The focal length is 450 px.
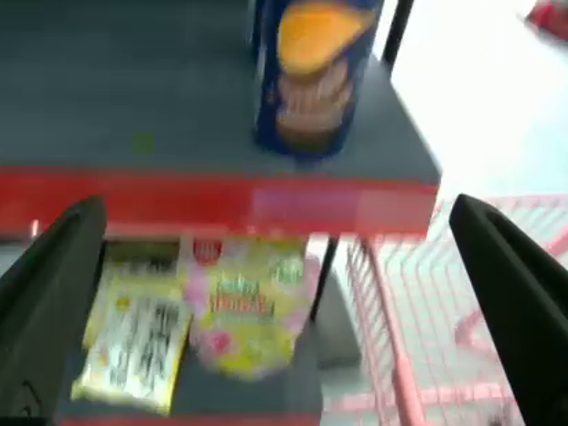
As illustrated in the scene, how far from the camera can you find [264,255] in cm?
54.5

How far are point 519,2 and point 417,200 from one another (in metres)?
3.648

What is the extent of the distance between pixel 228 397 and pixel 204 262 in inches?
7.99

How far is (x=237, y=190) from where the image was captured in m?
0.291

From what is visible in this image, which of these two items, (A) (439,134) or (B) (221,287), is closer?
(B) (221,287)

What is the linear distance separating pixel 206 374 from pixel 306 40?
0.511m

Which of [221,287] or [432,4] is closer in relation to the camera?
[221,287]

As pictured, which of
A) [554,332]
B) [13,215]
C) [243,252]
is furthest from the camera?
[243,252]

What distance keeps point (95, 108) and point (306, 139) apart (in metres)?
0.159

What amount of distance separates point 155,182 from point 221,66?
160 mm

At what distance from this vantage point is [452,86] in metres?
2.587

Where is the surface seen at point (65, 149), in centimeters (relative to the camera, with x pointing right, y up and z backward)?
(-14.1, 4.1, -28.0)

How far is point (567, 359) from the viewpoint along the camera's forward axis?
3.26 inches

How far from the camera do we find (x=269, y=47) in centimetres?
25.5

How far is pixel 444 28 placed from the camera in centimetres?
313.1

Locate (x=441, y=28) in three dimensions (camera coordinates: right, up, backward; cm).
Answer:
(102.8, 121.9, -312.5)

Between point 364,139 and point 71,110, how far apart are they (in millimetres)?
212

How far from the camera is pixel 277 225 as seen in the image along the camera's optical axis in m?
0.305

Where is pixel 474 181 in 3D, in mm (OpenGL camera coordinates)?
(810, 134, -2029)

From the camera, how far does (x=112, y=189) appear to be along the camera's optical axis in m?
0.276

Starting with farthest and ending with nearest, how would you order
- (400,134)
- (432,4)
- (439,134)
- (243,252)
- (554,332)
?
(432,4), (439,134), (243,252), (400,134), (554,332)

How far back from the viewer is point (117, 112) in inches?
12.62

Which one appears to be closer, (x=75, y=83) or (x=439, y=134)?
(x=75, y=83)
